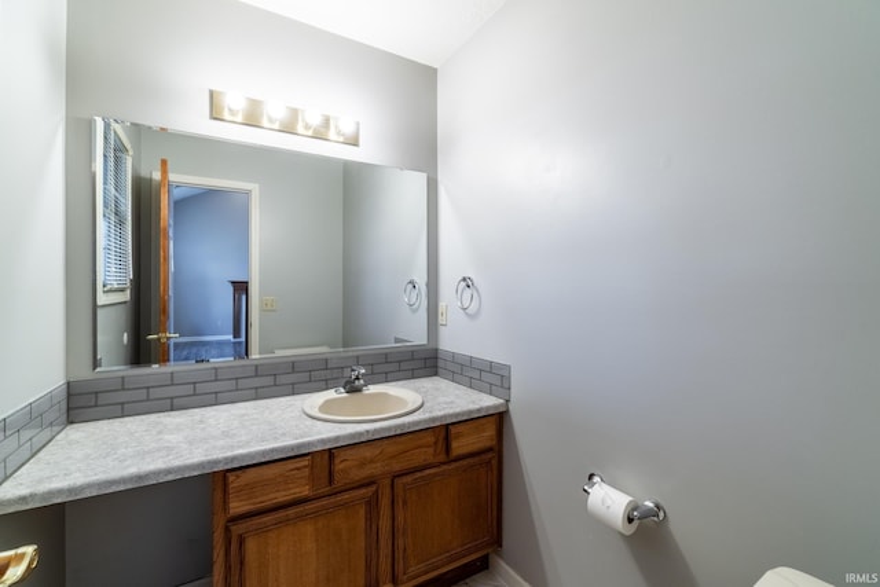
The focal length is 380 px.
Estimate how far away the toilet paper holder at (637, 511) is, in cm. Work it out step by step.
Edges: (584, 484), (662, 521)
Actual span ≈ 26.1 cm
Span in pixels = √((662 − 584)² + (521 − 484)²) = 86 px
Depth = focal length × actual span / span in pixels = 380 × 26.1 / 86 = 115.3 cm
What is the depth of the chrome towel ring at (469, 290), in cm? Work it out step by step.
Edges: (465, 276), (465, 311)
Actual span ≈ 18.8 cm
Span in pixels = 311 − 276 = 35 px
Depth = focal length × actual span / span in pixels = 380 × 18.8 / 35 = 204.1 cm
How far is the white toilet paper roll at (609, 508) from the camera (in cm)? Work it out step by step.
Edges: (587, 496), (638, 523)
Actual span ≈ 17.9 cm
Span in pixels = √((638 − 587)² + (523 − 496)²) = 58 px
Depth = focal length × actual span / span in pixels = 380 × 17.9 / 58 = 117.3 cm
